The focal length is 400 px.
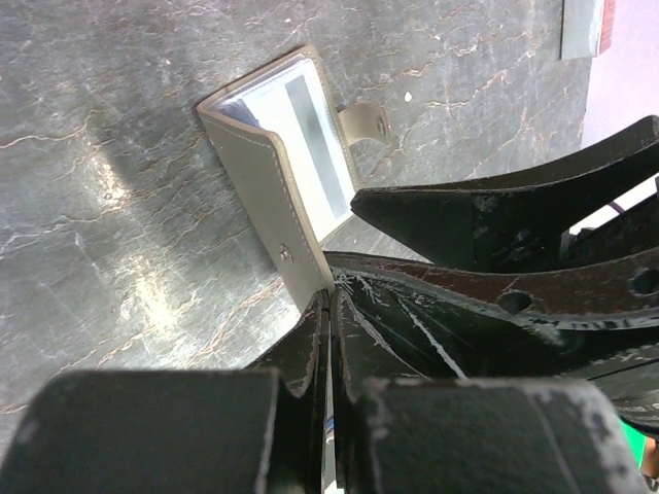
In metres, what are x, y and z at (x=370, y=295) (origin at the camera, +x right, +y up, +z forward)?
(0.013, -0.018, 0.154)

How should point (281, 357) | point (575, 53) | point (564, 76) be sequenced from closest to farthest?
point (281, 357) < point (575, 53) < point (564, 76)

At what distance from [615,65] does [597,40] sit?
0.561ft

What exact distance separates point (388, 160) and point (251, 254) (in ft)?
0.41

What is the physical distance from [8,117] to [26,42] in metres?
0.03

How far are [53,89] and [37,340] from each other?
94 mm

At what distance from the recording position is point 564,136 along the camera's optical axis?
55.9 cm

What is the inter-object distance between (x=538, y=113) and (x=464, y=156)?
179 millimetres

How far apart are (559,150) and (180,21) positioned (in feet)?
1.78

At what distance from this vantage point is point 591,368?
111mm

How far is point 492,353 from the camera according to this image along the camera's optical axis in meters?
0.14

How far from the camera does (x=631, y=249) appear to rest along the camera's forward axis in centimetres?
13.0

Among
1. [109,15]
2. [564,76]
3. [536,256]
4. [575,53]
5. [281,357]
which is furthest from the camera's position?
[564,76]

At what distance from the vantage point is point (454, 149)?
35.0 cm

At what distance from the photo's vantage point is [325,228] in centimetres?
24.8

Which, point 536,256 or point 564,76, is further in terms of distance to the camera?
point 564,76

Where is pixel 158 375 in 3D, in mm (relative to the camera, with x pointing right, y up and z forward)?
(-15, -11, 34)

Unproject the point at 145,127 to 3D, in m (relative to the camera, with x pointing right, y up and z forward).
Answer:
(-0.079, 0.050, 0.166)

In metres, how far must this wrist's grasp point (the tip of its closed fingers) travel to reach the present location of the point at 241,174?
0.07

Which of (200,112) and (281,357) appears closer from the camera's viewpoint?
(281,357)

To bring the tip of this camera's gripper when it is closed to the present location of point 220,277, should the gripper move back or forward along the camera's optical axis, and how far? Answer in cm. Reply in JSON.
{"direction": "forward", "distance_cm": 5.8}

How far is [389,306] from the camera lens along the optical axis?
5.99 inches

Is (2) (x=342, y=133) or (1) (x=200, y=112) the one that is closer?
(1) (x=200, y=112)

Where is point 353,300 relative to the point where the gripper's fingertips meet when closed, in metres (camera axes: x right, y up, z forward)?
(0.009, -0.001, 0.010)

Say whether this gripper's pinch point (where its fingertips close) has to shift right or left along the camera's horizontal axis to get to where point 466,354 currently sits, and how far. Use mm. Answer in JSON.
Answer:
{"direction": "right", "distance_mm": 50}

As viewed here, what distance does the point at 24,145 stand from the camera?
0.455 feet

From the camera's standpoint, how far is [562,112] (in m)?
0.54
